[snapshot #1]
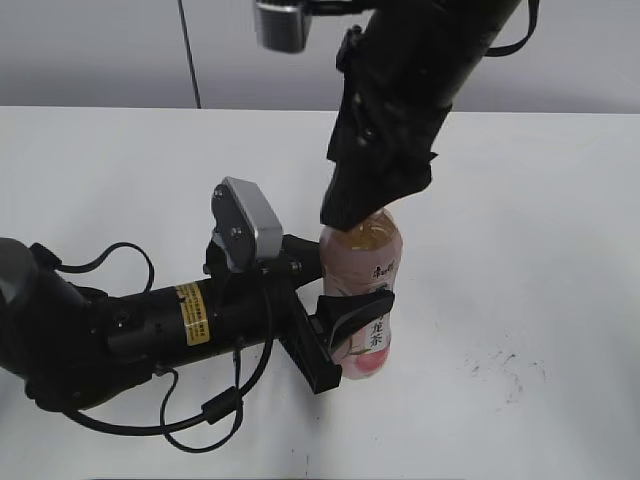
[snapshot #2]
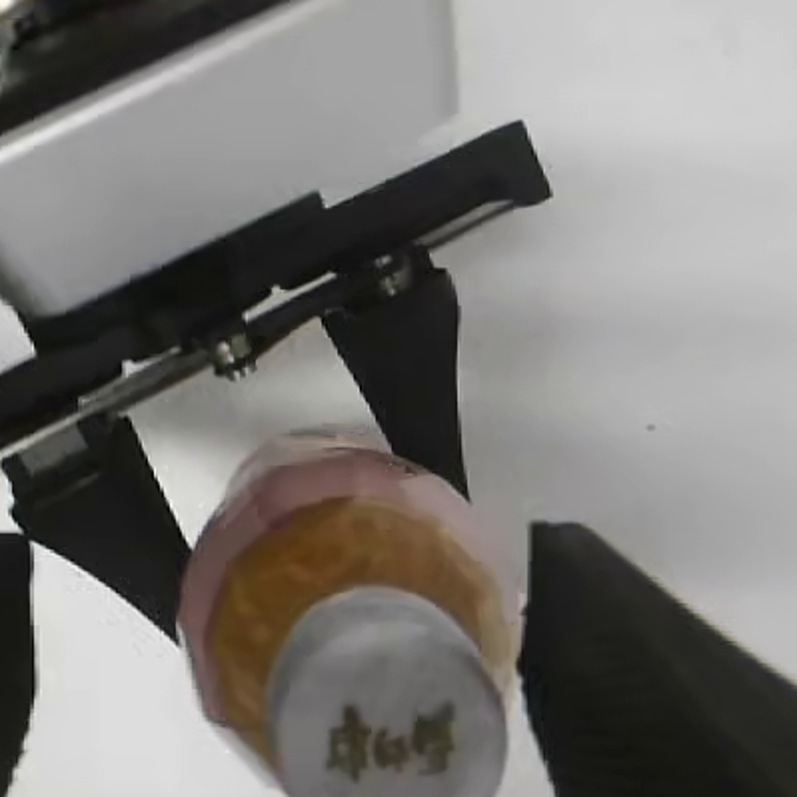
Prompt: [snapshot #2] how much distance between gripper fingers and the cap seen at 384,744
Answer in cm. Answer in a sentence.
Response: The cap seen at 384,744 is 2.0 cm away.

